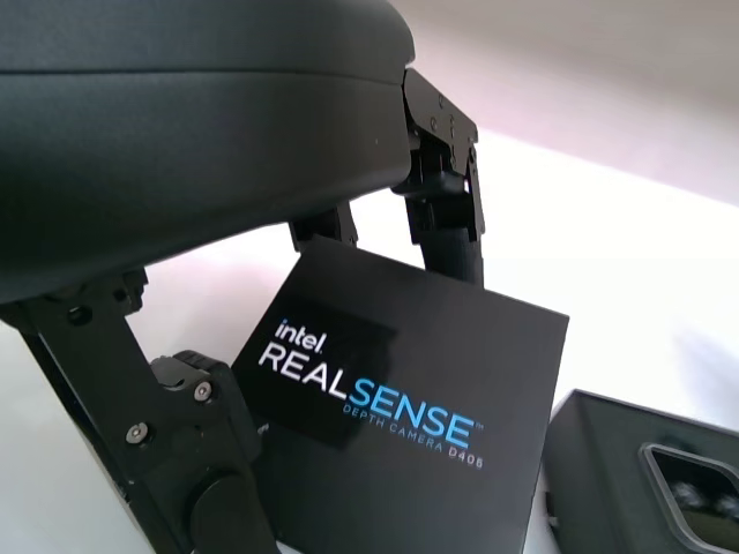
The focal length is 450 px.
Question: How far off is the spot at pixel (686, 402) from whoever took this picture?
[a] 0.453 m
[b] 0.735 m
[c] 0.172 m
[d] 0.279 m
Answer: [d] 0.279 m

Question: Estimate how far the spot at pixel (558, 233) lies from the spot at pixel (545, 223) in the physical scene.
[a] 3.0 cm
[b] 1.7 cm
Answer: [b] 1.7 cm

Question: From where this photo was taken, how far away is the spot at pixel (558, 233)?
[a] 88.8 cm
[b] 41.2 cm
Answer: [b] 41.2 cm

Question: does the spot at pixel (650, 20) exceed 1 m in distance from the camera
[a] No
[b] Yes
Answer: [a] No

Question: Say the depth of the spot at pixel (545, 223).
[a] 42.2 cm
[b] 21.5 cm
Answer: [a] 42.2 cm

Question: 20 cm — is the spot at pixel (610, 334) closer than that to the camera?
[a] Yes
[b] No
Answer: [b] No

